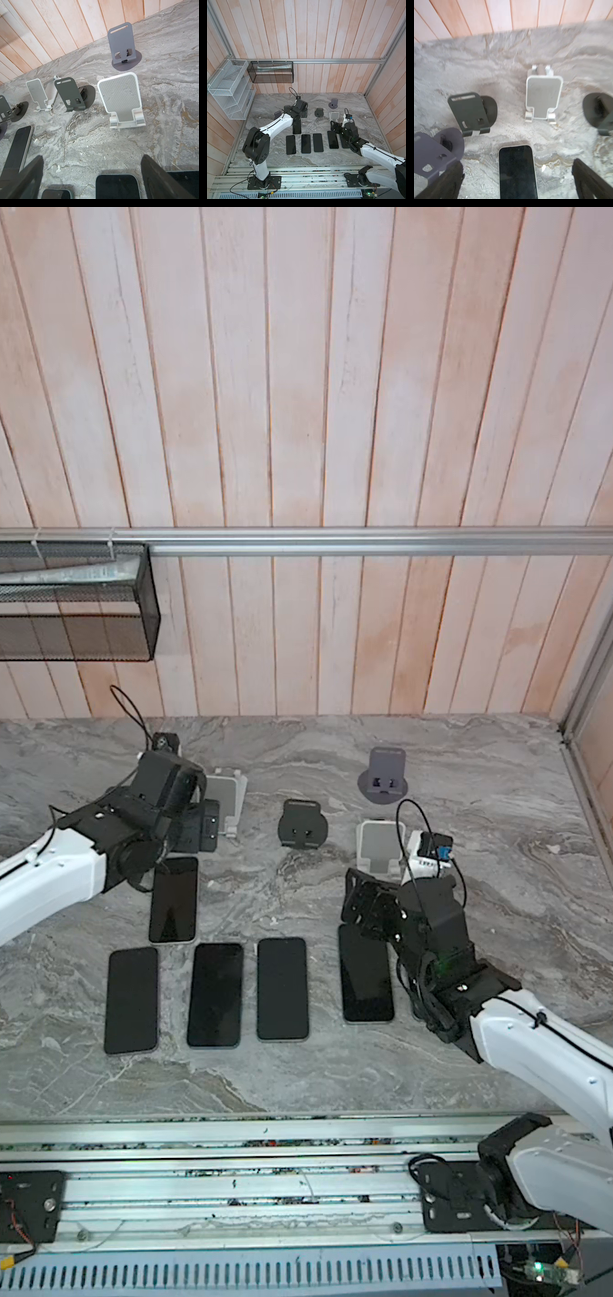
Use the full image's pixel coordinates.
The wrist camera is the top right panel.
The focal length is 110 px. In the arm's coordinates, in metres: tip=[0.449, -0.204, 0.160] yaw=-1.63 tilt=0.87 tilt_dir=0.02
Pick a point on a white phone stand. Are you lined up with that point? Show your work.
White phone stand: pixel (542, 98)
Where the gripper would land if it went straight down: (522, 159)
Offset right in the picture: about 0.044 m
Offset up in the picture: about 0.105 m
Picture right, in the arm's axes = (cos(yaw), sin(yaw)) = (cos(-1.63), sin(-1.63)) = (-0.059, -0.998)
Picture up, in the arm's axes = (-sin(yaw), cos(yaw)) = (0.998, -0.059)
Move = offset right * picture right + offset up * picture up = 0.044 * (-0.059, -0.998) + 0.105 * (0.998, -0.059) = (0.102, -0.050) m
Target = tip + move = (0.449, -0.204) + (0.102, -0.050) = (0.551, -0.254) m
Distance to move = sqrt(0.102^2 + (-0.050)^2) = 0.114 m
Lined up (within 0.02 m)? 0.114 >= 0.02, so no
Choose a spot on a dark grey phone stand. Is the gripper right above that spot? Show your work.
Dark grey phone stand: pixel (471, 111)
Where the gripper would land if it went straight down: (522, 159)
Offset right in the picture: about -0.092 m
Offset up in the picture: about 0.078 m
Picture right, in the arm's axes = (cos(yaw), sin(yaw)) = (cos(-1.63), sin(-1.63)) = (-0.059, -0.998)
Picture up, in the arm's axes = (-sin(yaw), cos(yaw)) = (0.998, -0.059)
Move = offset right * picture right + offset up * picture up = -0.092 * (-0.059, -0.998) + 0.078 * (0.998, -0.059) = (0.083, 0.087) m
Target = tip + move = (0.449, -0.204) + (0.083, 0.087) = (0.532, -0.117) m
Distance to move = sqrt(0.083^2 + 0.087^2) = 0.120 m
Lined up (within 0.02 m)? 0.120 >= 0.02, so no
